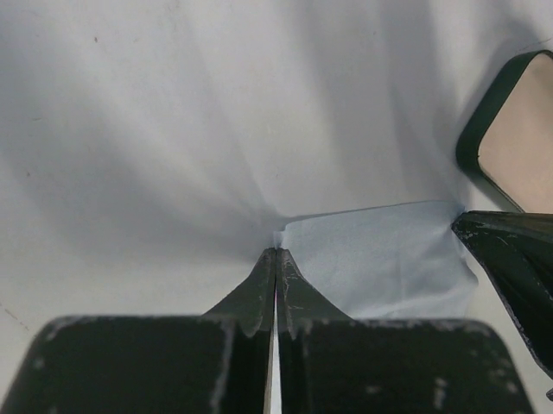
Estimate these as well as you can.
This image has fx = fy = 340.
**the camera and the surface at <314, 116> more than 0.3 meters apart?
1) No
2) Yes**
1)

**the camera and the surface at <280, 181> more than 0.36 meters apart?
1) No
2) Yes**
1)

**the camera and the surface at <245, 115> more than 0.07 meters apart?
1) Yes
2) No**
1)

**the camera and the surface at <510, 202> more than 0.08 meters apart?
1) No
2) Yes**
2)

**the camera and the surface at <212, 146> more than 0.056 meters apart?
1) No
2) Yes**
2)

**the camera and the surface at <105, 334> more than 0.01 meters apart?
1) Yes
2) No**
1)

